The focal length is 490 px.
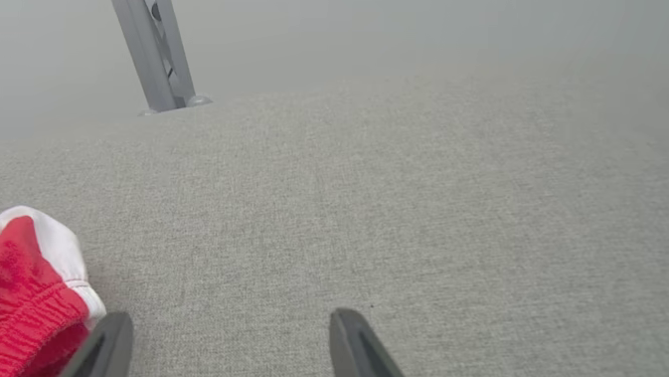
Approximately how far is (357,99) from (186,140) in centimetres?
11.6

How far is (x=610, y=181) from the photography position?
0.832ft

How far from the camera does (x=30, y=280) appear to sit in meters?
0.147

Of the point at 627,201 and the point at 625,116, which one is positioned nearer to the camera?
the point at 627,201

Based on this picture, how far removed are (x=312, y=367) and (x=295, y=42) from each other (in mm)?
551

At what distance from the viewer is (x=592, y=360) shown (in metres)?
0.173

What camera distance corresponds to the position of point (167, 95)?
2.192 ft

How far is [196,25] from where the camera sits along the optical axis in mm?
633

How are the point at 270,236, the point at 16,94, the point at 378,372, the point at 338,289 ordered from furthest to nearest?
the point at 16,94 → the point at 270,236 → the point at 338,289 → the point at 378,372

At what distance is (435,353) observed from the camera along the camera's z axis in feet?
0.573

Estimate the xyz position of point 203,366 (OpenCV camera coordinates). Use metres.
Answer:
(-0.047, 0.065, 0.169)

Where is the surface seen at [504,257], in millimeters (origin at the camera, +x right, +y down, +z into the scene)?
(67, 29, 214)

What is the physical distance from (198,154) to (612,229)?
0.702 ft

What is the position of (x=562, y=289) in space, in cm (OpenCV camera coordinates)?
(8.3, 3.9, 19.8)

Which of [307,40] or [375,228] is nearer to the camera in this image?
[375,228]

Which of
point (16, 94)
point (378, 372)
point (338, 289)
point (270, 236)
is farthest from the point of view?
point (16, 94)

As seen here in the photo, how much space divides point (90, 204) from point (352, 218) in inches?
5.80

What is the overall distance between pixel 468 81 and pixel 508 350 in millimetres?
223

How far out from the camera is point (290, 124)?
328 mm

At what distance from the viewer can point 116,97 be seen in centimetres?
64.9

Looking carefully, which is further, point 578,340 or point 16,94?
point 16,94

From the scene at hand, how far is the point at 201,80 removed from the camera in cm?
66.9

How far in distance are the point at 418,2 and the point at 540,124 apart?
40.1 centimetres
